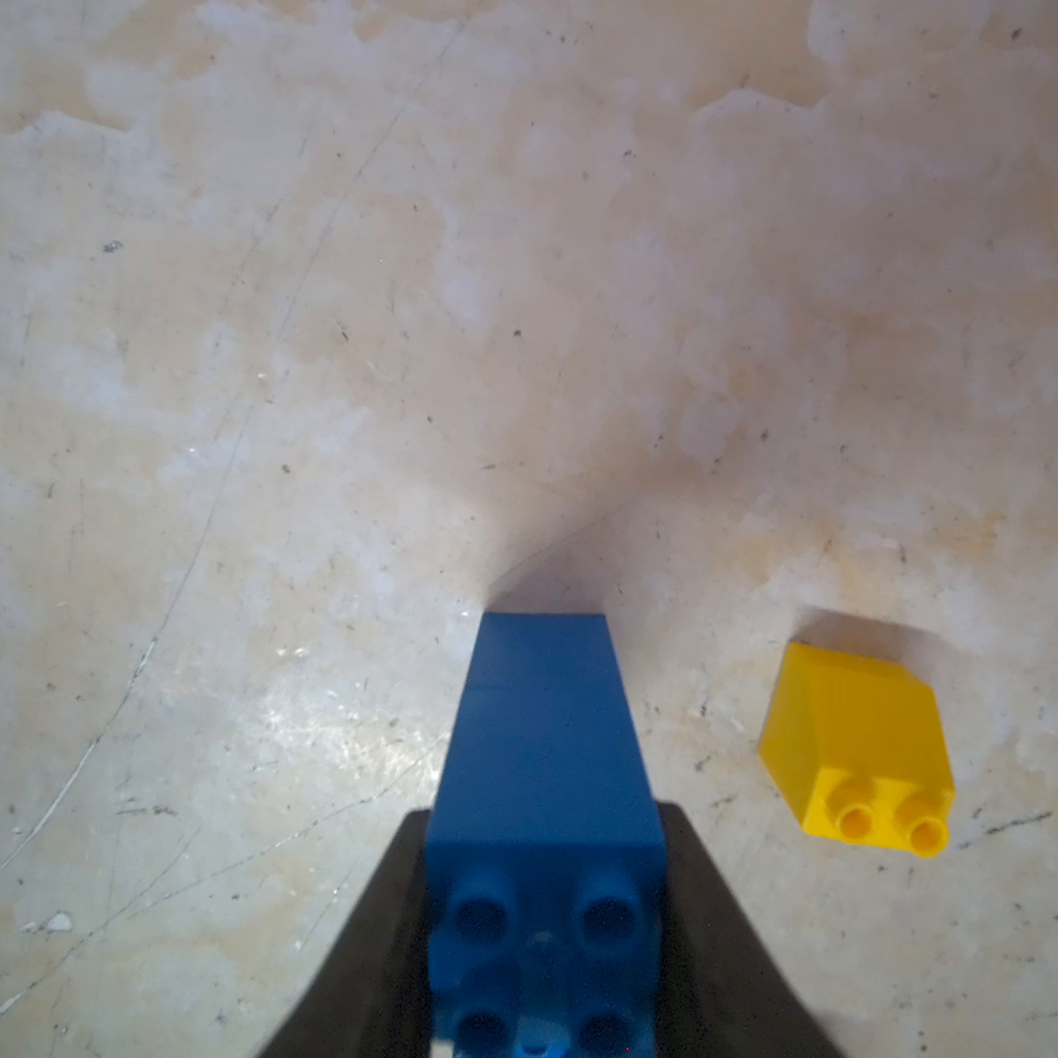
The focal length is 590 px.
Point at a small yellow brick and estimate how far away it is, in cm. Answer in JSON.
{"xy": [851, 740], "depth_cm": 13.5}
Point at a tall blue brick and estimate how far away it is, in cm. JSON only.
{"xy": [545, 843], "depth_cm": 7.6}
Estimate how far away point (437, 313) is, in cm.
13.9
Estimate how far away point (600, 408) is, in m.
0.14
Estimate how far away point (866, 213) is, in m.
0.14
